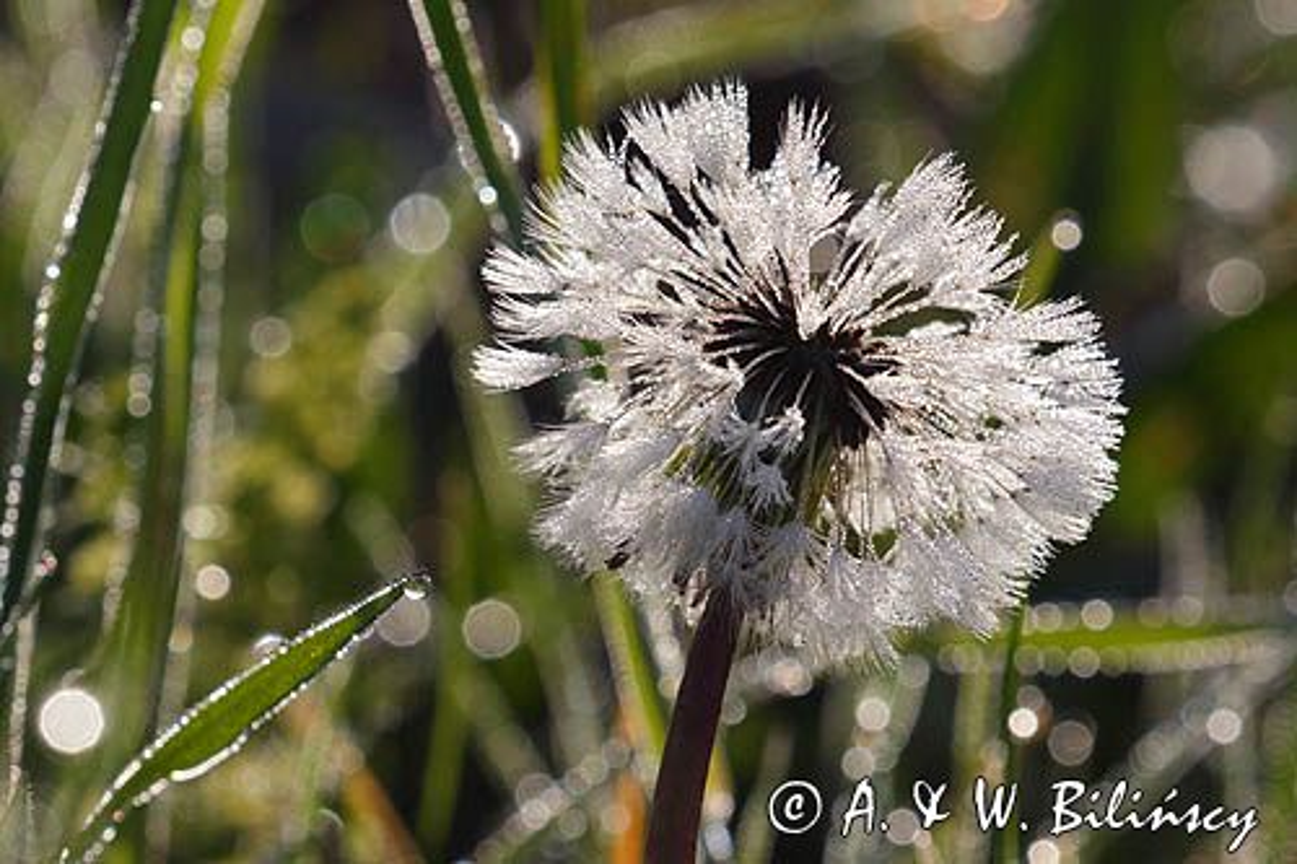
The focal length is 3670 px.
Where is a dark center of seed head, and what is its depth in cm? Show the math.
Pixel: (802, 369)
Edges: (717, 315), (883, 421)
Apparent size = √((883 - 717)² + (421 - 315)²) = 197 px
True size ≈ 1.1 cm
Distance from the camera = focal length · true size / apparent size = 3670 · 1.1 / 197 = 20.5 cm
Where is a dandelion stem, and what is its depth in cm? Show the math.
Pixel: (693, 735)
Edges: (662, 862), (725, 592)
Apparent size = √((725 - 662)² + (862 - 592)²) = 277 px
True size ≈ 1.6 cm
Distance from the camera = focal length · true size / apparent size = 3670 · 1.6 / 277 = 21.2 cm
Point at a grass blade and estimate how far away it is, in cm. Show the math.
Pixel: (232, 714)
Edges: (60, 854), (424, 574)
Apparent size = √((424 - 60)² + (854 - 574)²) = 459 px
True size ≈ 2.7 cm
Distance from the camera = focal length · true size / apparent size = 3670 · 2.7 / 459 = 21.6 cm
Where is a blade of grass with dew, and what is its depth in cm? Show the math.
Pixel: (1005, 738)
Edges: (1005, 862), (1023, 603)
Apparent size = √((1023 - 1005)² + (862 - 603)²) = 260 px
True size ≈ 1.7 cm
Distance from the camera = focal length · true size / apparent size = 3670 · 1.7 / 260 = 24.0 cm
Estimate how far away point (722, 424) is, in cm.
20.8
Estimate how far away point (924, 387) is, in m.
0.21
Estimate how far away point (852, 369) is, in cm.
21.3
